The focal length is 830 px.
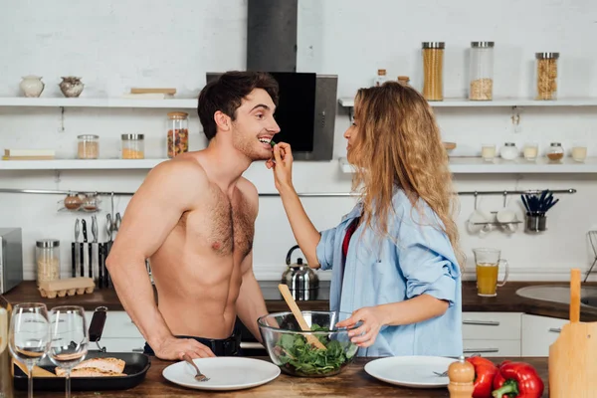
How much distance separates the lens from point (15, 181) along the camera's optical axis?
4492 mm

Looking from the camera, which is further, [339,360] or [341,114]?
[341,114]

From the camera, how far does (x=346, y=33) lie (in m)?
4.52

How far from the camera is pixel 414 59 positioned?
14.8 ft

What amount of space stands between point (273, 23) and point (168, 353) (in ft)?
7.77

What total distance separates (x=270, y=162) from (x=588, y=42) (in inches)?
97.8

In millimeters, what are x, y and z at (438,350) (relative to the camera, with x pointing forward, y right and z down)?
(2555, 432, 469)

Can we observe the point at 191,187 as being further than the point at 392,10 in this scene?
No

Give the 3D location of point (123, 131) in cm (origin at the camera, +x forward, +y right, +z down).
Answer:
(448, -95, -36)

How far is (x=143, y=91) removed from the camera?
428cm

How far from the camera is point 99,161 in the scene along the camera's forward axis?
4.21 metres

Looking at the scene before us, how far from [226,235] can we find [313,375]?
93cm

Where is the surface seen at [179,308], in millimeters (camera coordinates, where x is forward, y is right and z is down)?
(2867, -413, 382)

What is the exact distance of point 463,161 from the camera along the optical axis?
4.45 metres

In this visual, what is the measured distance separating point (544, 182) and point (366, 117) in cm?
239

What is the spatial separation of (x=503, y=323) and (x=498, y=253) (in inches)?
16.1

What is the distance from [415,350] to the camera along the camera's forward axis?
8.34 ft

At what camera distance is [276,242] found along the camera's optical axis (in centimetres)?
461

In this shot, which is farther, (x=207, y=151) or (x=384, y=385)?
(x=207, y=151)

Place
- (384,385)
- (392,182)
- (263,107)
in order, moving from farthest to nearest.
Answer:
(263,107) → (392,182) → (384,385)

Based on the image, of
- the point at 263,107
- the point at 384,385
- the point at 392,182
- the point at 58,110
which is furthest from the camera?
the point at 58,110

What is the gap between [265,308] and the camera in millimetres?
3115

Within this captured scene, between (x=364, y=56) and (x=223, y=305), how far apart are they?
2.07 meters
